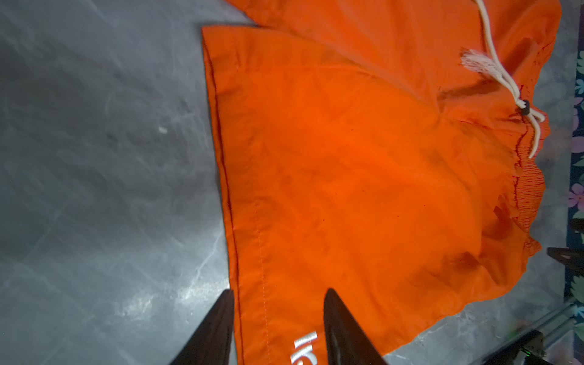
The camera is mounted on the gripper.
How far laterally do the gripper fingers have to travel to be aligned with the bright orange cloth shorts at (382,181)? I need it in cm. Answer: 11.3 centimetres right
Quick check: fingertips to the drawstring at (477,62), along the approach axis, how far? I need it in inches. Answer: ~10.2 inches
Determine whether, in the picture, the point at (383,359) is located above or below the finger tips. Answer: below
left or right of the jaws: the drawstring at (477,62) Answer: right
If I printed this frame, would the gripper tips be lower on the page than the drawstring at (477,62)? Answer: yes
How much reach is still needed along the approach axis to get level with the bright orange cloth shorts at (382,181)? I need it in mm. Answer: ~135 millimetres
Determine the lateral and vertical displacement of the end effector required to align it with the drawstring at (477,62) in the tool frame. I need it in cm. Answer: 27.9 centimetres right, 10.3 centimetres up
